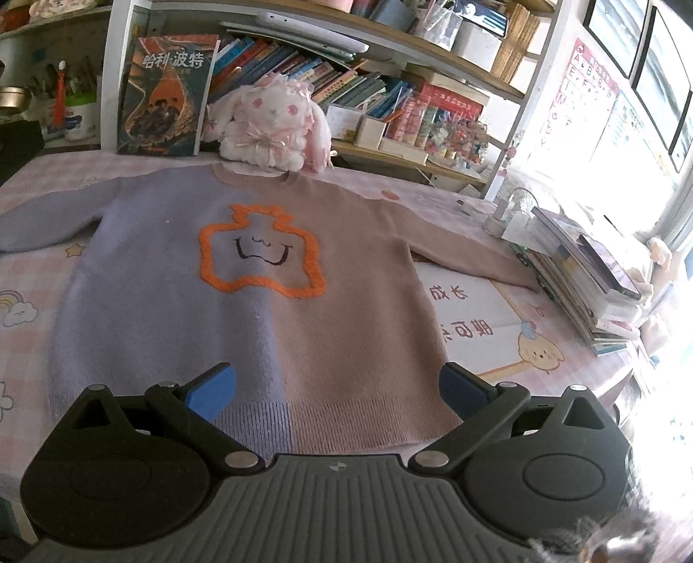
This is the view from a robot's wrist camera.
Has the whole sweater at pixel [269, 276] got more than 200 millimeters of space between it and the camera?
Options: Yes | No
Yes
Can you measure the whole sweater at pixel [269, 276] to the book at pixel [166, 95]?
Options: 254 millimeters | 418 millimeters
418 millimeters
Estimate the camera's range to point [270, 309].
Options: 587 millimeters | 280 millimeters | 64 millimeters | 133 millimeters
280 millimeters
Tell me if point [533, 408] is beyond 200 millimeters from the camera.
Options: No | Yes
No
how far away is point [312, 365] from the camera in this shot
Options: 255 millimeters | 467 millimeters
255 millimeters
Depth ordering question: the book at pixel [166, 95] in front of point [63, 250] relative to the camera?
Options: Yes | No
No
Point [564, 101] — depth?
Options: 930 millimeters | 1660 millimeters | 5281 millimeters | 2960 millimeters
930 millimeters
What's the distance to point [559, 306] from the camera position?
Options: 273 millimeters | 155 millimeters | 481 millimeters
481 millimeters
